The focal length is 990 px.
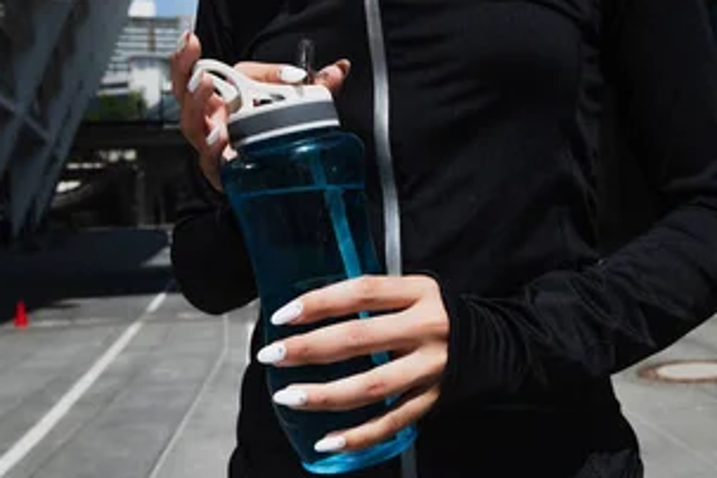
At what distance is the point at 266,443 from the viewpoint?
1283mm

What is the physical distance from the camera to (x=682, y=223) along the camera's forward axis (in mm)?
1121

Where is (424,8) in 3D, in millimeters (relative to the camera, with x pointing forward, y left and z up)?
(1210, -83, 287)

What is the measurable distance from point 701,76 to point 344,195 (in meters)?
0.47

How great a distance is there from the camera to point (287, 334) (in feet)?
3.29

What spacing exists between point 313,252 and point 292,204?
5cm

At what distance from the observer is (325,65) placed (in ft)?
4.10

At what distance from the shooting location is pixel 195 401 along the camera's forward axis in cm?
786

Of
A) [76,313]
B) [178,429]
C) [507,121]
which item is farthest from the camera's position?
[76,313]

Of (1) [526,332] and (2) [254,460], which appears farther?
(2) [254,460]

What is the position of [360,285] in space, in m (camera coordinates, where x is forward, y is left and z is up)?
(0.89, 0.00, -0.04)

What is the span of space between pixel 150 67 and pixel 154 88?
2.94m

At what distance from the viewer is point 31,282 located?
68.0ft

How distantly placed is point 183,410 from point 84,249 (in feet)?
93.0

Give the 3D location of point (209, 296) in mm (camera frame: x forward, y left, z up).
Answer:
(1379, 204, -78)

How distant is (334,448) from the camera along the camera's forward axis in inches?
36.1

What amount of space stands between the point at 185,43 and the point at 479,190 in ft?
1.24

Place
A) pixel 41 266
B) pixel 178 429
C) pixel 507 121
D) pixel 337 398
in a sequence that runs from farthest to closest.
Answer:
pixel 41 266, pixel 178 429, pixel 507 121, pixel 337 398

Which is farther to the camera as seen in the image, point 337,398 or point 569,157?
point 569,157

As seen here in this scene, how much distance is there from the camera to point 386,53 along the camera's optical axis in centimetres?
121

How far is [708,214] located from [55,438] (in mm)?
6419

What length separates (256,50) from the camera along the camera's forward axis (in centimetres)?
133

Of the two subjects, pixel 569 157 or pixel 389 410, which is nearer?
pixel 389 410
